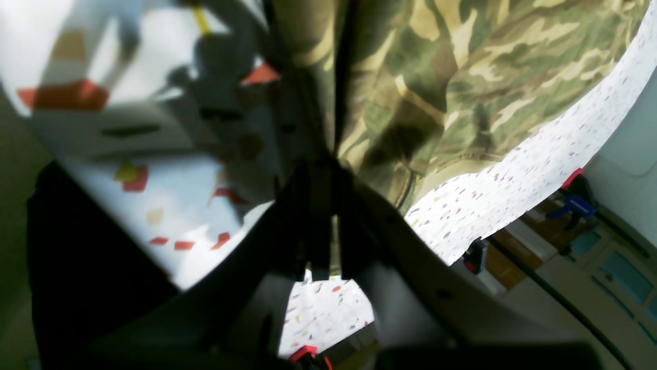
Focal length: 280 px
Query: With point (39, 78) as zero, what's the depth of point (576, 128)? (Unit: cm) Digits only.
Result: 33.7
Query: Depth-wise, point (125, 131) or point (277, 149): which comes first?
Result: point (125, 131)
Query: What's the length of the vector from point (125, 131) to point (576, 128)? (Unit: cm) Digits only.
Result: 54.1
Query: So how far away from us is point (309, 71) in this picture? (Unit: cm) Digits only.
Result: 9.7
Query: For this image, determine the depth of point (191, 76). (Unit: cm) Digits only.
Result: 8.9
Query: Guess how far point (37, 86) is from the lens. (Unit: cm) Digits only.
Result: 7.5
